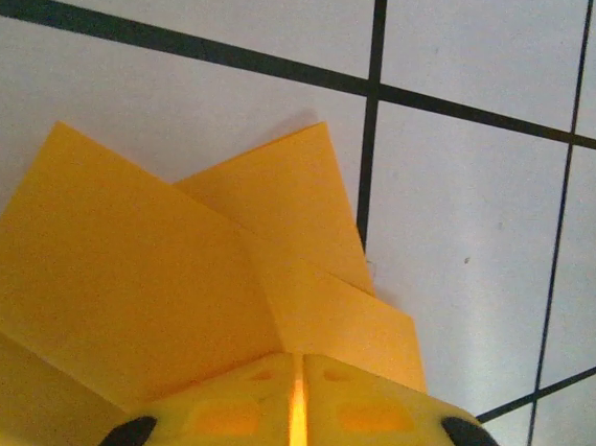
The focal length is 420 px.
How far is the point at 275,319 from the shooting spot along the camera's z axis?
8.6 centimetres

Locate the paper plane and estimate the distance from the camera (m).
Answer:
(166, 273), 0.072 m

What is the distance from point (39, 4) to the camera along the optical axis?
6.1 cm

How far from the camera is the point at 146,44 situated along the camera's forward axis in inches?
2.75

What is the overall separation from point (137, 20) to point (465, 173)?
95mm

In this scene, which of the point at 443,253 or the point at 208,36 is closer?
the point at 208,36

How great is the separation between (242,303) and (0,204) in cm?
4.3

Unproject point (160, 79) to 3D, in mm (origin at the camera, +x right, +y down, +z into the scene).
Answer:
(-24, -25, 72)

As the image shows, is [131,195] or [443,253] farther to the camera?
[443,253]

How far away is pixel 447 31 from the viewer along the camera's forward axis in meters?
0.11

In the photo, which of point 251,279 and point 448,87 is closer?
point 251,279

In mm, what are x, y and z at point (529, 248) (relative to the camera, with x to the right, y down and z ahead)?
(82, 9, 147)

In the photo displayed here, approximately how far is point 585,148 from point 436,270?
0.09m

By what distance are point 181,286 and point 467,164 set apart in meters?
0.09

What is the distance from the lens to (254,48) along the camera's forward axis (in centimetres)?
8.1

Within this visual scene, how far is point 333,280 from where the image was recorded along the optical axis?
0.10 m

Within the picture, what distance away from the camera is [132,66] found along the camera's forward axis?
2.72 inches

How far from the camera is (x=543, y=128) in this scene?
14.1cm
